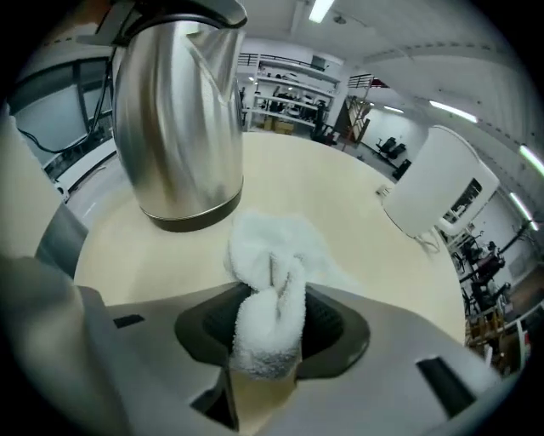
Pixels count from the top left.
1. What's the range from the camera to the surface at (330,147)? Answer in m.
0.594 meters
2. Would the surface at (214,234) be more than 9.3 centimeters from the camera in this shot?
yes
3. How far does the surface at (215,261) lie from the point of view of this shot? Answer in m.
0.124 meters
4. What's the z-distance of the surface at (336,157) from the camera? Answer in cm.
48.4 centimeters
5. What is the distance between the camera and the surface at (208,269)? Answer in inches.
4.6 inches
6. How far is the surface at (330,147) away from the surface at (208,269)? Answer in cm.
73.2 centimeters
